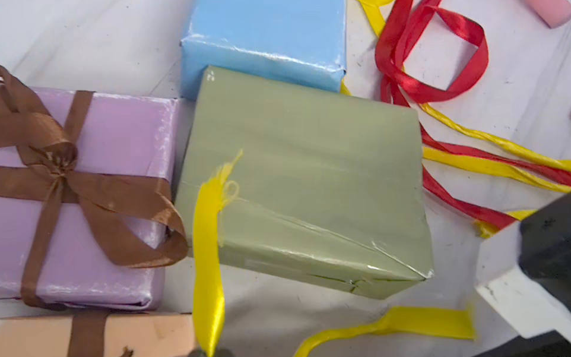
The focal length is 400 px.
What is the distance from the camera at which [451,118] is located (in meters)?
0.421

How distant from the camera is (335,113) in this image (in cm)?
31.6

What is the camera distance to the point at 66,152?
0.238 m

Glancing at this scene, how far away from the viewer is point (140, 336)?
0.754 feet

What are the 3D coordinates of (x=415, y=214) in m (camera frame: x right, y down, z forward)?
(0.085, 0.022, 0.295)

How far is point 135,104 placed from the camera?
0.269 m

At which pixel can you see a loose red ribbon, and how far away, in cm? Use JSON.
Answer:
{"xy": [391, 53], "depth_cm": 41.9}

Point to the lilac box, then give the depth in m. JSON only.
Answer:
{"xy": [112, 141], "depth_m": 0.256}

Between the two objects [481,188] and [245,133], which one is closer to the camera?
[245,133]

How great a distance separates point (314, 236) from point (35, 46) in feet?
1.046

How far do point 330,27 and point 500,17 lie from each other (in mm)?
262

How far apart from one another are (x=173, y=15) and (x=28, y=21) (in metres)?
0.150

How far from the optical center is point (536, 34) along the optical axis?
48.7cm

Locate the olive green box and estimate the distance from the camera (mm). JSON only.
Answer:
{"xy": [303, 177], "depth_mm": 289}

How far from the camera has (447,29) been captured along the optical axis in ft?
1.530

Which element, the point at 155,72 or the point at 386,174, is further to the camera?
the point at 155,72

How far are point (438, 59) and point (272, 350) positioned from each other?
32.3cm

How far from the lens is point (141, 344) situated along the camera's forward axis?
9.00 inches

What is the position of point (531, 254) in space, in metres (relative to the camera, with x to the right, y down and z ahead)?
(0.087, 0.025, 0.167)

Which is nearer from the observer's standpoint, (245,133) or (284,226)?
(284,226)
